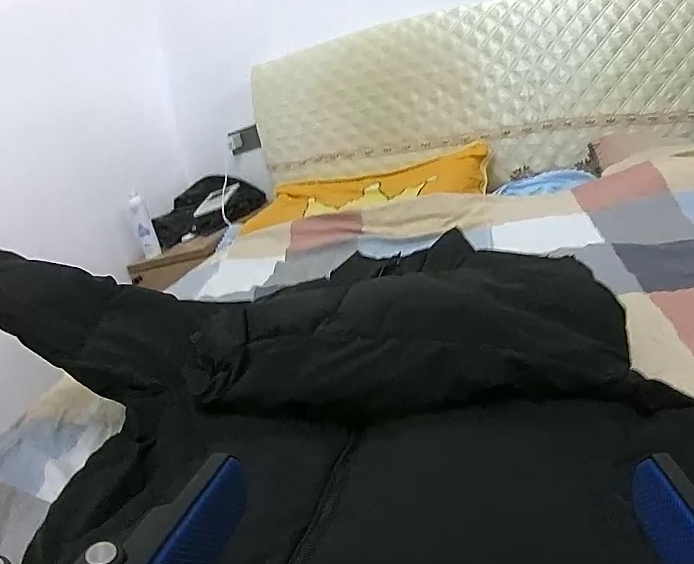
[INFO] pixel <214, 270> distance to camera: 42 in
[INFO] sensor-to-pixel <361, 452> distance: 13 in
[INFO] measured distance pixel <479, 459> to pixel <320, 41>: 54 in
[INFO] distance from pixel <630, 203> to pixel <255, 134>: 50 in
[INFO] estimated depth of pixel <630, 203>: 28 in
[INFO] pixel <479, 459> depth estimate: 11 in
